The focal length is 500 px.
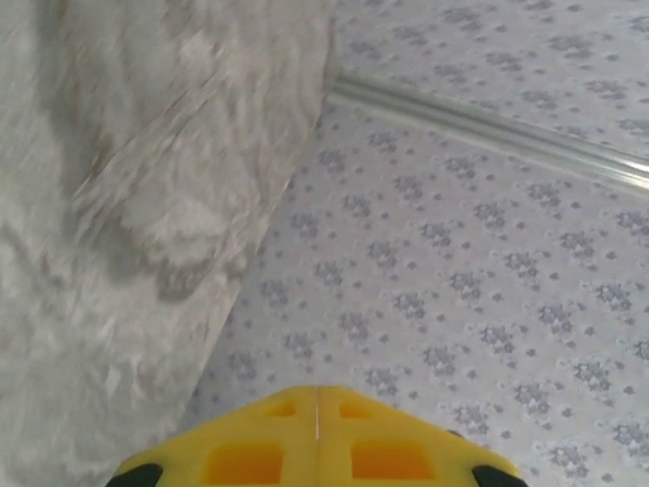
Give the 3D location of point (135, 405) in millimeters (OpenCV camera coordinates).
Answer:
(-195, 167, 510)

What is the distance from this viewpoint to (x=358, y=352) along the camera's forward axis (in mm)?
727

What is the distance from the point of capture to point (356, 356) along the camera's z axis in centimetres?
72.6

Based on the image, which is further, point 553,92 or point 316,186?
point 316,186

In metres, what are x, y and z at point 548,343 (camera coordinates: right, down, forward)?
(0.313, 0.140, 0.707)

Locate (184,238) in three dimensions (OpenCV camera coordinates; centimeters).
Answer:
(-13.6, -0.5, 47.7)

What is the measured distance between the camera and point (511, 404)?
27.18 inches

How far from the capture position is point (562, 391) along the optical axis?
0.689 meters

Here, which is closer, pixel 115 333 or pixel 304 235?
pixel 115 333

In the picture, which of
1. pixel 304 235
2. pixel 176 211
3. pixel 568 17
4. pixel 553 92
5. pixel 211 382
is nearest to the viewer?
pixel 176 211

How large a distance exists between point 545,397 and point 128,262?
57.8cm

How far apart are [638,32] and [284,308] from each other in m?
0.559

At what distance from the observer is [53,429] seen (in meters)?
0.383

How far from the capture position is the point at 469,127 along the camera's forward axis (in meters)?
0.786

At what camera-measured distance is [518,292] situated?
729 millimetres

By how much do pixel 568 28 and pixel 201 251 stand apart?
481 millimetres

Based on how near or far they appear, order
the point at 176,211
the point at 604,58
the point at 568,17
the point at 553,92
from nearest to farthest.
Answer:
the point at 176,211, the point at 568,17, the point at 604,58, the point at 553,92

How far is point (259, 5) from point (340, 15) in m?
0.260

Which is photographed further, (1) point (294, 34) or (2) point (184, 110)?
(1) point (294, 34)

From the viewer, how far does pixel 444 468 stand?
0.208ft

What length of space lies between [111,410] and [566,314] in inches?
23.64

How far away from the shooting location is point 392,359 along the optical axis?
0.720m

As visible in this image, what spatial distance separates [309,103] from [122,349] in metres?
0.412
